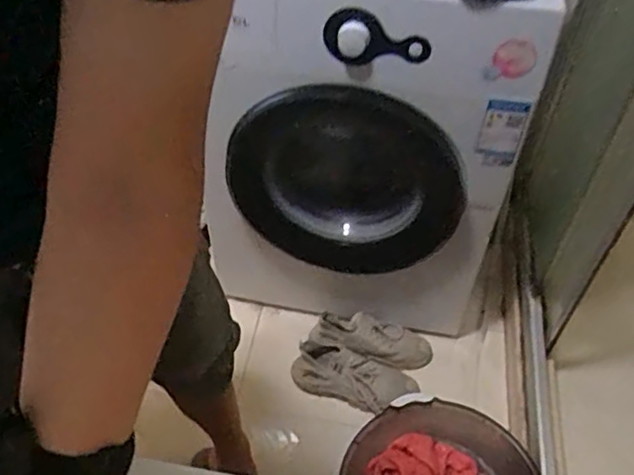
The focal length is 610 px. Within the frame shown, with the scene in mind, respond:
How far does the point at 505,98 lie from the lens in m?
0.993

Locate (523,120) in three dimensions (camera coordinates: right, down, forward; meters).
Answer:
(0.349, -0.198, 1.035)

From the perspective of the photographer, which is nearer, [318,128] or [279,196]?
[318,128]

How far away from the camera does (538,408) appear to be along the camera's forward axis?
4.406ft

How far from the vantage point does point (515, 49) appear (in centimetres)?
94.4

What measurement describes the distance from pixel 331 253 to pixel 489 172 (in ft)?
1.206

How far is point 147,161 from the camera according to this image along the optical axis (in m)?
0.349

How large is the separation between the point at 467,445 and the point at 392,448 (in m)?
0.158

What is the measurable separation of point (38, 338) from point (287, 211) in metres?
0.900

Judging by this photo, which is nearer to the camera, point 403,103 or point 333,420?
point 403,103

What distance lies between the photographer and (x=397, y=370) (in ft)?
4.557

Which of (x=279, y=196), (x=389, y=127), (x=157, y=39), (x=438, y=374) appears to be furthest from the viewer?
(x=438, y=374)

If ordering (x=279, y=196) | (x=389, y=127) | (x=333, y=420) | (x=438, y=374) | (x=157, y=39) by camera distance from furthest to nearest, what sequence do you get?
1. (x=438, y=374)
2. (x=333, y=420)
3. (x=279, y=196)
4. (x=389, y=127)
5. (x=157, y=39)

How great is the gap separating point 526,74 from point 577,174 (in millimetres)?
576

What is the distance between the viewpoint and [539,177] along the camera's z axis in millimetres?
1561

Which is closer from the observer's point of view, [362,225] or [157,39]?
[157,39]

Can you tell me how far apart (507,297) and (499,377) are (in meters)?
0.224

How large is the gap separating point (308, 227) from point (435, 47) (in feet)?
1.508

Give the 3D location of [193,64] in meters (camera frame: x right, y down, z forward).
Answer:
(-0.068, -0.095, 0.338)

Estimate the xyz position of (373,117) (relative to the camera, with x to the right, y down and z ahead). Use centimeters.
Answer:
(9.8, -20.9, 107.0)

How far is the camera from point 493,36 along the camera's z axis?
944 millimetres

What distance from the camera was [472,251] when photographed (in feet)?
4.662

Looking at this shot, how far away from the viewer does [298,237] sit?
4.185ft
